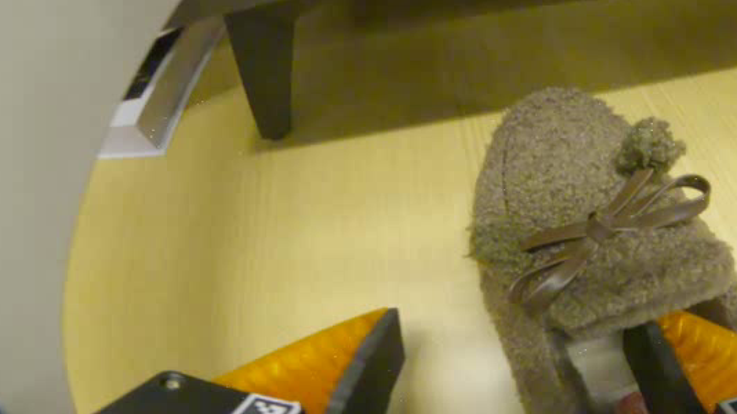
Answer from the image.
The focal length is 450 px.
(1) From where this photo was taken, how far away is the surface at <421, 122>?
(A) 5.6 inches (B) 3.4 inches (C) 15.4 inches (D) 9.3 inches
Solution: (D) 9.3 inches
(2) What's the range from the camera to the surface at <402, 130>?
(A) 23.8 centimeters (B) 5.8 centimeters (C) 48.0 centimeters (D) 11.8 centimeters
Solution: (A) 23.8 centimeters
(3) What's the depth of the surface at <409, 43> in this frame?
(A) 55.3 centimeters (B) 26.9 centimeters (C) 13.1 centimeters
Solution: (B) 26.9 centimeters
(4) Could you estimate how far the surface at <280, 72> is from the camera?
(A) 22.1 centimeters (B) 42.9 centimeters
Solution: (A) 22.1 centimeters
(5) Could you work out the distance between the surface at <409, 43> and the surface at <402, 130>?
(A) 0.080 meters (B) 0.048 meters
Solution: (A) 0.080 meters
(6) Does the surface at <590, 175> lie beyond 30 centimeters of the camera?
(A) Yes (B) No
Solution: (B) No
